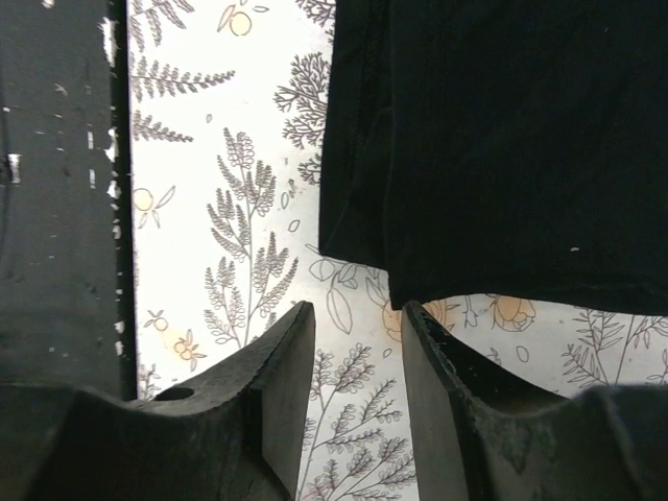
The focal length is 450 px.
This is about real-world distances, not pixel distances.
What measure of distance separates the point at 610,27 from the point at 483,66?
41 mm

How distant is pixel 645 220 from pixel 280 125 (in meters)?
0.138

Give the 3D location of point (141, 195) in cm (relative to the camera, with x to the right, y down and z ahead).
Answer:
(-7.3, -2.1, 17.5)

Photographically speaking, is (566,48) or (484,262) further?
(484,262)

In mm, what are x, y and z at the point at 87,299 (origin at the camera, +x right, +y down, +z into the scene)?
(-100, 20, 188)

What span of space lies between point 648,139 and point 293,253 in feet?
0.436

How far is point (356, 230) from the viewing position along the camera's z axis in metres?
0.168

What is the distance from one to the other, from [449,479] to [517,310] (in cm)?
12.7

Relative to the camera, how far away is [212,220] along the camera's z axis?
176 mm

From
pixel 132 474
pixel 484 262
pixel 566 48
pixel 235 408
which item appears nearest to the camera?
pixel 132 474

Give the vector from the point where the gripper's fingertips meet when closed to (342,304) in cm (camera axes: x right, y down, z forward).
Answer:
(-0.4, 0.2, 3.4)

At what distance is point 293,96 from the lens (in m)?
0.161

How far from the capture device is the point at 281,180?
17.0cm

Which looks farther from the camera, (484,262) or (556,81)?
(484,262)

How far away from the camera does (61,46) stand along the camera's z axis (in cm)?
16.0

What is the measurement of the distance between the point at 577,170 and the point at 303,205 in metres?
0.099

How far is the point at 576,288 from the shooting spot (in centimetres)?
16.8

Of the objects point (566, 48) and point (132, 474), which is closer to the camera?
point (132, 474)

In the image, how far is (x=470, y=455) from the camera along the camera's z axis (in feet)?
0.174

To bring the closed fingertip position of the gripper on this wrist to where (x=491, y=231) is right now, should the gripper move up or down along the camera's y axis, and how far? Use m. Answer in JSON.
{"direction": "up", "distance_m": 0.027}

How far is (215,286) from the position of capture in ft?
0.603

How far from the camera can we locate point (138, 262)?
7.20 inches

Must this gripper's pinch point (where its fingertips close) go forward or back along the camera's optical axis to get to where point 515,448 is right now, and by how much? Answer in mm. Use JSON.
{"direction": "back", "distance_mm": 103}

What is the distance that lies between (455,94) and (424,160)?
0.023 metres

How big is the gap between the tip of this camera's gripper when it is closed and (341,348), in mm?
45

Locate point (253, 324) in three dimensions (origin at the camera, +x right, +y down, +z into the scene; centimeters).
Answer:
(-3.3, 3.0, 18.8)

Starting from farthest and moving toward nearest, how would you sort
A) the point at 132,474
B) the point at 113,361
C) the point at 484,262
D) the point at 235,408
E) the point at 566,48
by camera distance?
the point at 113,361 → the point at 484,262 → the point at 566,48 → the point at 235,408 → the point at 132,474
